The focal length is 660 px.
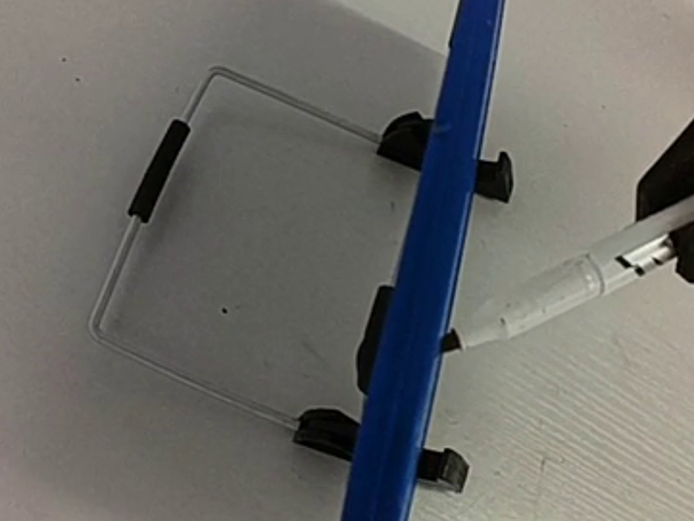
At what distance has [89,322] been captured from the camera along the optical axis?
0.274 m

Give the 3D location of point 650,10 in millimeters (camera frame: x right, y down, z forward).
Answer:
(249, -205, 471)

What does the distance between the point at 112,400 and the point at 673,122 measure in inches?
15.58

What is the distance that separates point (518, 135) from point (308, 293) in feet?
0.539

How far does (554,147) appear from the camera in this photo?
37.6 centimetres

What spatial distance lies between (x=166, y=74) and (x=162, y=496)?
22.0cm

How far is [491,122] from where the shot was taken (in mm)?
373

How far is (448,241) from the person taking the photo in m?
0.069

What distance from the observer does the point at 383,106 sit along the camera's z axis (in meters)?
0.361

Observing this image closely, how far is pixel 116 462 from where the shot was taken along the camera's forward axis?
252mm

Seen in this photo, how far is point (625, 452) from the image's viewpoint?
30.0cm

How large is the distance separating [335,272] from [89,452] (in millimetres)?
140

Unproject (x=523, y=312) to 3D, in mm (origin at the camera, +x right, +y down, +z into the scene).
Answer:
(32, 10, 117)

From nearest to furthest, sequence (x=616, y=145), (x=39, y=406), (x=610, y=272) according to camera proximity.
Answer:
1. (x=610, y=272)
2. (x=39, y=406)
3. (x=616, y=145)

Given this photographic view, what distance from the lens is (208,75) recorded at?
34.5 centimetres

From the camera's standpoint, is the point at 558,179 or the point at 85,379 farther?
the point at 558,179

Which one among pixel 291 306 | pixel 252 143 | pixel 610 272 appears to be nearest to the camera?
pixel 610 272

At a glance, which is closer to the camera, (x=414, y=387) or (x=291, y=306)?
(x=414, y=387)

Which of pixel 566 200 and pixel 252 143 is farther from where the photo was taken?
pixel 566 200

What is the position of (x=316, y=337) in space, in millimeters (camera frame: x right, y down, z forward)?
(-14, 35, 295)

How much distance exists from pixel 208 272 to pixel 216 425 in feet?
0.234

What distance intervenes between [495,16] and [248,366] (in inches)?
8.74

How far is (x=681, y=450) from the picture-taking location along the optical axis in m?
0.307
